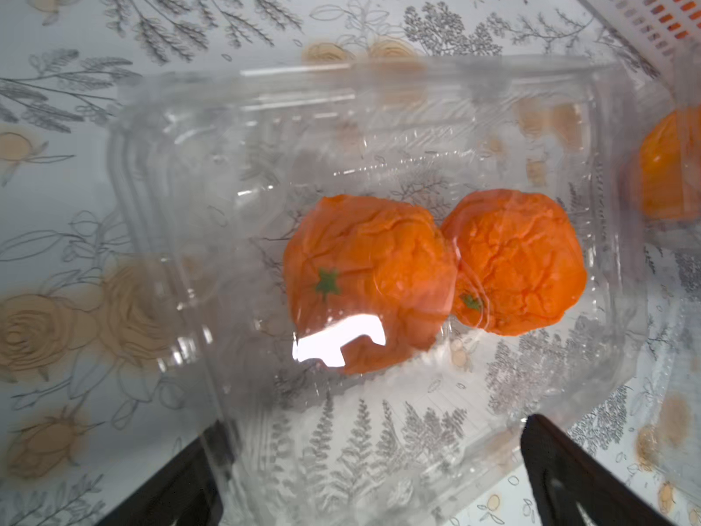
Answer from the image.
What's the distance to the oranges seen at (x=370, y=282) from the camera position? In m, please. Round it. I'd estimate 0.11m.
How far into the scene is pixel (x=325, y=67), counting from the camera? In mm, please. It's roughly 164mm from the lens.
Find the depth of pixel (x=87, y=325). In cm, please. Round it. The depth is 13cm.
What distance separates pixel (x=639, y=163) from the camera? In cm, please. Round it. Around 21cm.
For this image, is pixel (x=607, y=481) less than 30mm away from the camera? No
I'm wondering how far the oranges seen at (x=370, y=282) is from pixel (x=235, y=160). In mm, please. roughly 91mm
